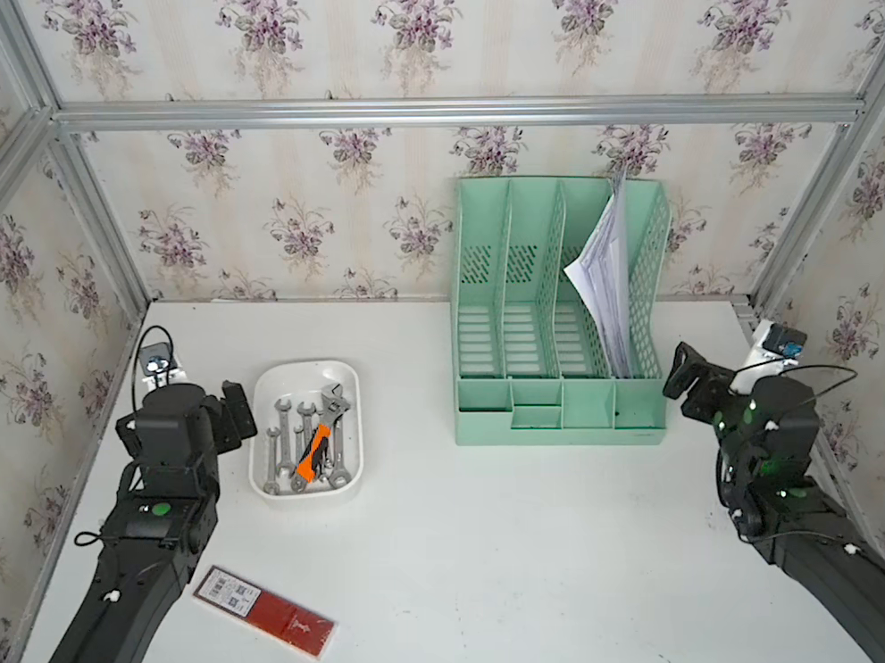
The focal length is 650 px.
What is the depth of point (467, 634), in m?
0.851
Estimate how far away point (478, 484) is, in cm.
99.4
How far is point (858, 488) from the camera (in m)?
1.034
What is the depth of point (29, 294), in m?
0.947
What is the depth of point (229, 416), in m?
0.729
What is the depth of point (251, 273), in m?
1.232
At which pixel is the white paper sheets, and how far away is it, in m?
(598, 267), 0.909 m
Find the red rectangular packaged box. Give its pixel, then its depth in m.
(306, 630), 0.832 m
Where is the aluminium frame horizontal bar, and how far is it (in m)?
(172, 106), 0.974 m
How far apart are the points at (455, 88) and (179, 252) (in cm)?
57.7
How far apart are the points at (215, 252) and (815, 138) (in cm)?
101.7
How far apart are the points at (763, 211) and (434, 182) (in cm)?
57.8
